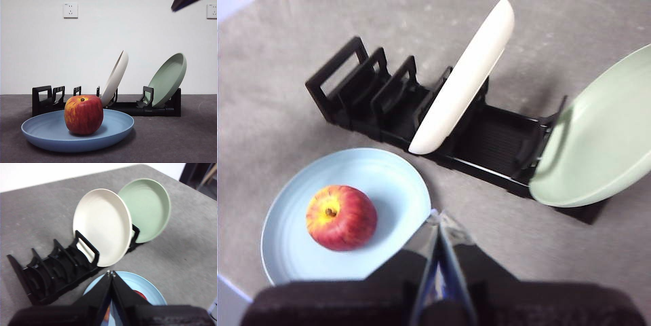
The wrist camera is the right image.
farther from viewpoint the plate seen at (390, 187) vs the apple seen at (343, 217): the plate
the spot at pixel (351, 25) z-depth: 634 mm
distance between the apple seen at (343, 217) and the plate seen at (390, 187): 100 mm
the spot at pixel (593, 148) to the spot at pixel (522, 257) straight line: 143 mm
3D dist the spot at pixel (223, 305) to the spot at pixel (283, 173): 175 mm
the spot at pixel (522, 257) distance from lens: 334 mm
